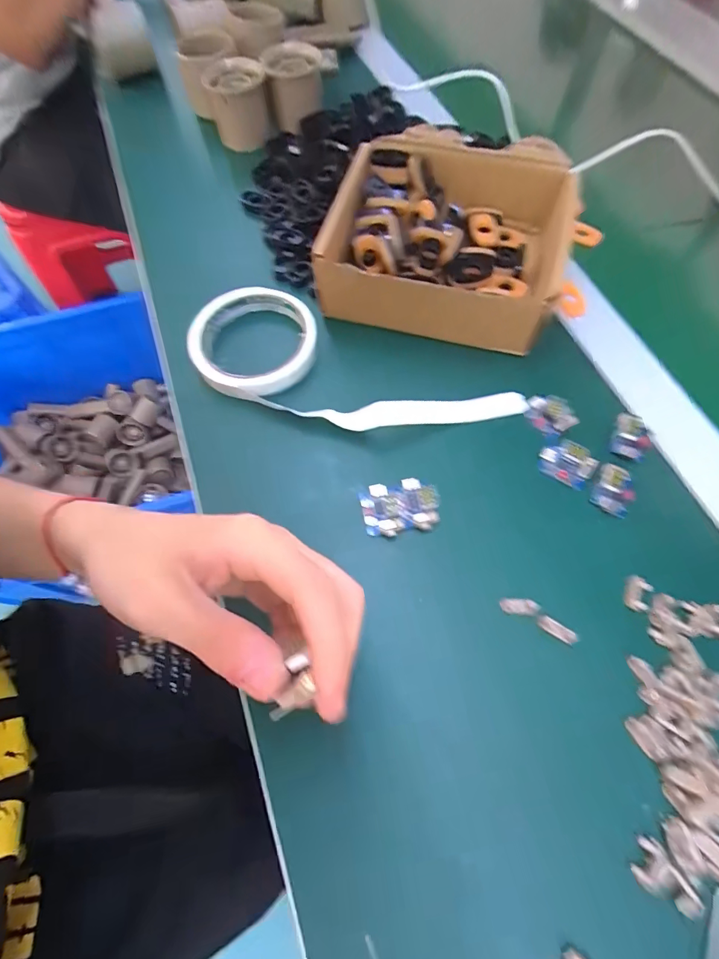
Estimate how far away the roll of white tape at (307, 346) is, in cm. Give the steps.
Opposite edges: (201, 307), (521, 413)
Physical size ≈ 24.2 cm
Size in the image = √((521 - 201)² + (413 - 307)²) = 337 px
Focal length ≈ 430 px
Depth = focal length × physical size / size in the image = 430 × 24.2 / 337 = 30.9 cm
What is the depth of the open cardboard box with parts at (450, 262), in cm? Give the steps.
Opposite edges: (321, 225), (565, 274)
Physical size ≈ 19.3 cm
Size in the image = √((565 - 321)² + (274 - 225)²) = 249 px
Depth = focal length × physical size / size in the image = 430 × 19.3 / 249 = 33.3 cm
